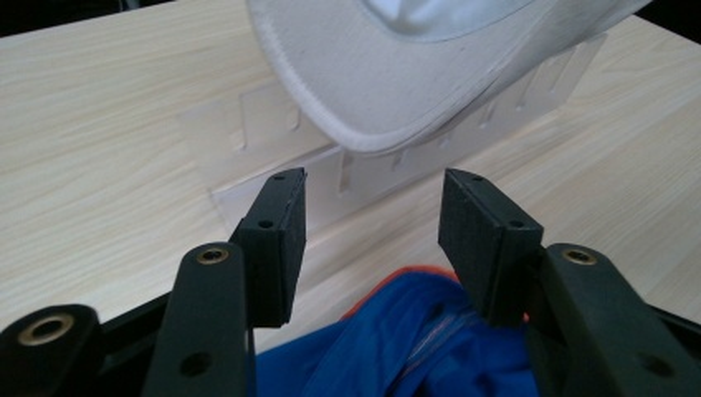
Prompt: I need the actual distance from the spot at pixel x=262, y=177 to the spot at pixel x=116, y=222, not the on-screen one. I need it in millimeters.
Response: 95 mm.

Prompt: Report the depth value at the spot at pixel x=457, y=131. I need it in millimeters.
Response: 238 mm.

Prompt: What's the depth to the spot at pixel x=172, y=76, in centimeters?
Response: 31.6 cm.

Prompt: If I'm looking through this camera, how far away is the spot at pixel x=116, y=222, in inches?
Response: 9.0 in.

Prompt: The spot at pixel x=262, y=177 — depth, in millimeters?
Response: 250 mm.

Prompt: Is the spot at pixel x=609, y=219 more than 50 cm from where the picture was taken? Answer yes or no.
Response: No.

